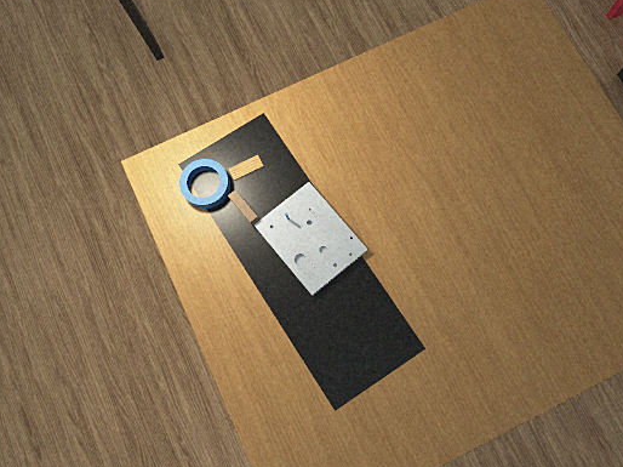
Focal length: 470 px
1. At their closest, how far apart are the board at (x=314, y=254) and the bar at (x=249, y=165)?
10 centimeters
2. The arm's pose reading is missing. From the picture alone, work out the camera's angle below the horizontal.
73 degrees
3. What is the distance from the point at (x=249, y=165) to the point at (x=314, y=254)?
26 centimeters
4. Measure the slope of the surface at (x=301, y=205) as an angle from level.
0 degrees
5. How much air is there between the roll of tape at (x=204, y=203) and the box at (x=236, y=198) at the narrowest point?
1 centimeter
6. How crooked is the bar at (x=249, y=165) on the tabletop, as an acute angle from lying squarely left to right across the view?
26 degrees
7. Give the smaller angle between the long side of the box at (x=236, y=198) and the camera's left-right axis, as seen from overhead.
51 degrees
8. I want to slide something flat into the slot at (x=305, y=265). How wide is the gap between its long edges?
3 centimeters
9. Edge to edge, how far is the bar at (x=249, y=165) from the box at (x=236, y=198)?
3 centimeters
